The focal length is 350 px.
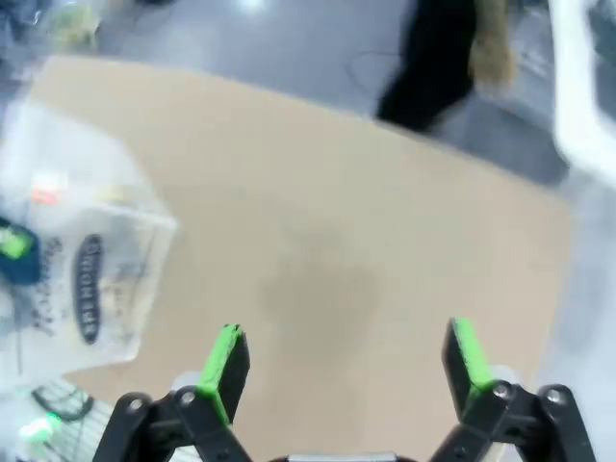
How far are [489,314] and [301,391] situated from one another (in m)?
0.299

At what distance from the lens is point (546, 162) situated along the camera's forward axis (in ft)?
4.765

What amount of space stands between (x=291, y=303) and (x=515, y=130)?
1.562 metres

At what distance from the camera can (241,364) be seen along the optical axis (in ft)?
0.400

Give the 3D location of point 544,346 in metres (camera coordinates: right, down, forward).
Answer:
(0.375, 0.175, 0.460)

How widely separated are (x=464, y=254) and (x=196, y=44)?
1802mm

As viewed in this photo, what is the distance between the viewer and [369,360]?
0.467 metres

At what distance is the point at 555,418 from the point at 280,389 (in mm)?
443

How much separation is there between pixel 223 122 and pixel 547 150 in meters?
1.655

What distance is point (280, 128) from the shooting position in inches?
20.76

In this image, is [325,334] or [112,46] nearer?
[325,334]

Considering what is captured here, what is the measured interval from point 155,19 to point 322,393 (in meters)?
2.192

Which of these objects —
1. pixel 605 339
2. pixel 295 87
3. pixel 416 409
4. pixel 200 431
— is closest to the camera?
pixel 200 431

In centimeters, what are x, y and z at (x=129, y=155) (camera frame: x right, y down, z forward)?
(-30.7, -13.8, 51.9)

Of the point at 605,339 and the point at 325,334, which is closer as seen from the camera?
the point at 325,334

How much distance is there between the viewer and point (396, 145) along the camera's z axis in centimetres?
52.1

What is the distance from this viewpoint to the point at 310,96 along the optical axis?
5.218ft

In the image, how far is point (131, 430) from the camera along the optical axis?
0.245 feet

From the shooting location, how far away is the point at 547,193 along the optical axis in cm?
50.7

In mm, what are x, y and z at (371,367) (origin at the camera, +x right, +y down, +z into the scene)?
(82, 182, 466)

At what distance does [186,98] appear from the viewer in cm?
53.9

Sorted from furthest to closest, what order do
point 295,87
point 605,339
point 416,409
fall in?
point 295,87 → point 605,339 → point 416,409

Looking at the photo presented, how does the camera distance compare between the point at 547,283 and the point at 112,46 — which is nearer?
the point at 547,283
